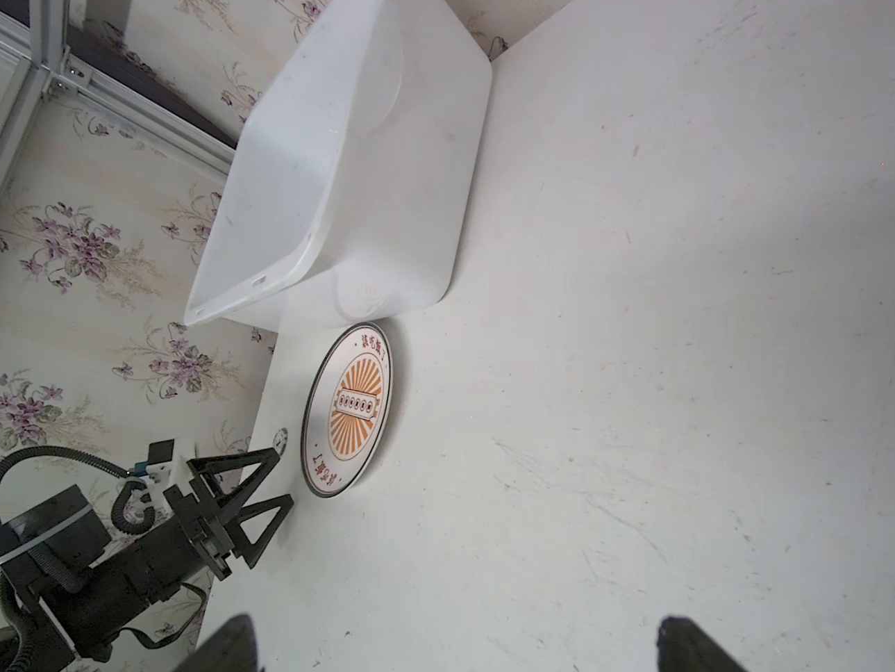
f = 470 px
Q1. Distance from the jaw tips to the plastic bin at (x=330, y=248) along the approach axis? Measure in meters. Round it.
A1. 0.29 m

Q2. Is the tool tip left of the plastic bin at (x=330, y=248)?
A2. no

